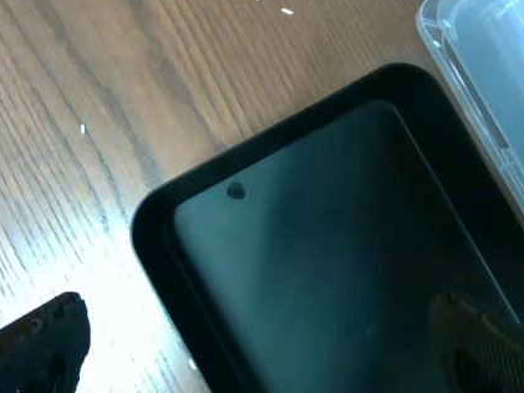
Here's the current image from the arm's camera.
How much more must the gripper move forward for its fingers to be level with the black tray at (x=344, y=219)? (Unit: centimetres) -> 14.5
Would you say the black tray is left or right of the gripper? -> right
